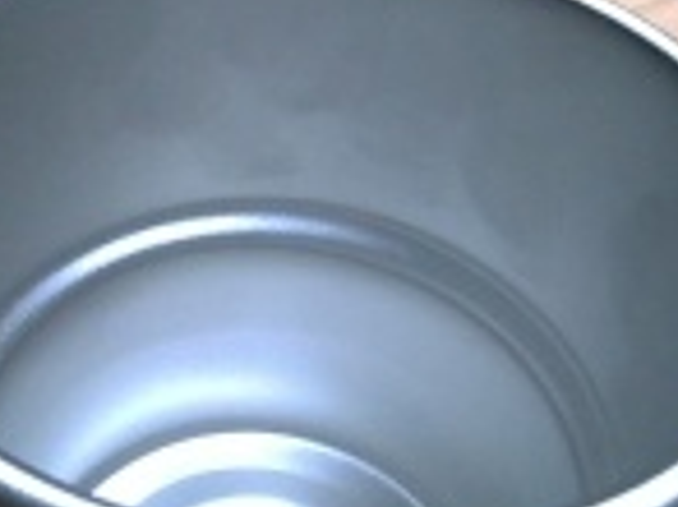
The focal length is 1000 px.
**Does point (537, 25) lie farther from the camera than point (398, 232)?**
no

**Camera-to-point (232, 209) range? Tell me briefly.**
From the lens, point (232, 209) is about 11.9 centimetres away.

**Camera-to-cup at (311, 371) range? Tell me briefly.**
The cup at (311, 371) sits 13.0 centimetres from the camera.

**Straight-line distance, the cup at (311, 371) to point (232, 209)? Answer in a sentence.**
The distance separating the cup at (311, 371) and point (232, 209) is roughly 2.5 centimetres.

